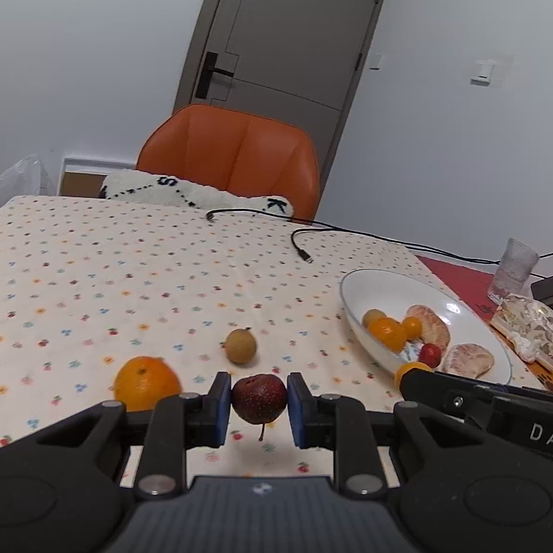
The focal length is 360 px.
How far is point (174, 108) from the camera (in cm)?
142.8
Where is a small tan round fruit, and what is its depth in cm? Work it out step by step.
Position in the image: (239, 343)
Edges: (240, 328), (240, 365)
Span in pixels = 365 − 328 = 37 px
True span ≈ 2.7 cm
Depth = focal length × true span / span in pixels = 360 × 2.7 / 37 = 26.3 cm
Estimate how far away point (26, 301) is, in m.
0.248
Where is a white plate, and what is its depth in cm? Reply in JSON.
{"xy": [366, 289], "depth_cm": 37.9}
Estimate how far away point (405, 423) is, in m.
0.085
